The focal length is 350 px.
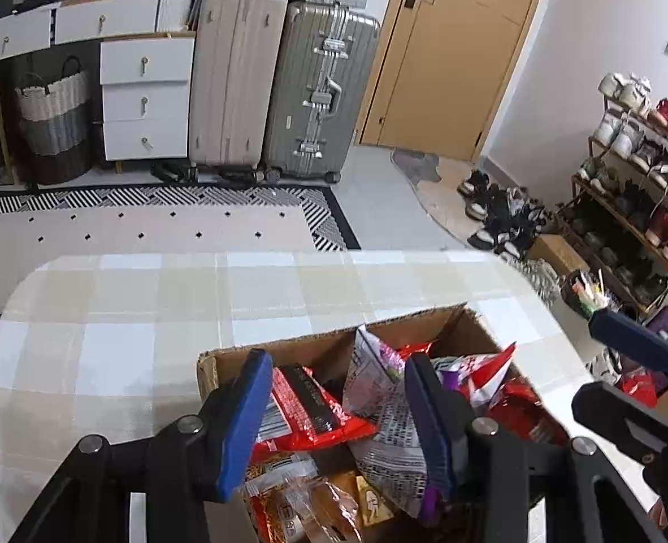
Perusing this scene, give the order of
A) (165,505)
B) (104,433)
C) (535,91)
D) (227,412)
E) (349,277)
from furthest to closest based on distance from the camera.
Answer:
(535,91) → (349,277) → (104,433) → (227,412) → (165,505)

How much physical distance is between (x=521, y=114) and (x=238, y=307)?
117.74 inches

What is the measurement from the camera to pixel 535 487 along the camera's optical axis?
0.196 ft

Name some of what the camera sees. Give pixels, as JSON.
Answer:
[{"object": "cardboard box", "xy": [212, 372]}, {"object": "white-and-purple packet", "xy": [383, 412]}, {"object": "red packet", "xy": [308, 412]}]

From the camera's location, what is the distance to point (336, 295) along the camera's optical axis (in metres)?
0.417

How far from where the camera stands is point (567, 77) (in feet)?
6.259

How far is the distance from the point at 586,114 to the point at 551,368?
244.4cm

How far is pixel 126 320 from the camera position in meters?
0.324

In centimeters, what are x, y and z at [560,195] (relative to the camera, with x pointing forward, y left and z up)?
(216.9, -170.5, 57.2)

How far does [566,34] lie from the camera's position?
70.08 inches

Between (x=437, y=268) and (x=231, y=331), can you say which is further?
(x=437, y=268)

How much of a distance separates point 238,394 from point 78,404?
27.2 centimetres

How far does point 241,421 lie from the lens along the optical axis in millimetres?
85

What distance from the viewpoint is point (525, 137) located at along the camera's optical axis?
242.3 cm

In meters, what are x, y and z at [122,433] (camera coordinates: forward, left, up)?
(0.238, 0.186, -0.142)

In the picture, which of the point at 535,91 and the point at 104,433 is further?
the point at 535,91

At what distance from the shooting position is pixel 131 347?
0.993ft

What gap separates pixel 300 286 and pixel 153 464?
0.356 m
